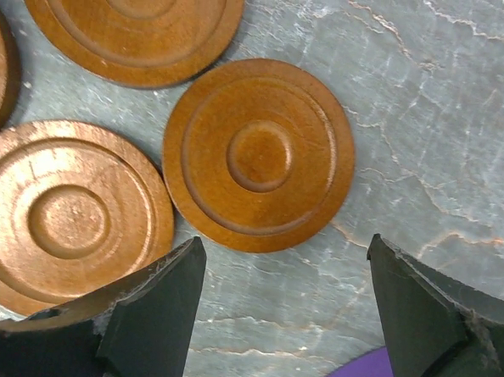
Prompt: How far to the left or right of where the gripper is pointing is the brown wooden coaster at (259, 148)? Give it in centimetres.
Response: 1.7cm left

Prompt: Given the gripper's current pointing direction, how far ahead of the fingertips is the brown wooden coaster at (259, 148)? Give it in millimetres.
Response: 77mm

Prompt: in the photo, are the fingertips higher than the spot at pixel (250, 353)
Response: yes

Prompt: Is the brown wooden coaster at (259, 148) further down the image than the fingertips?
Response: no

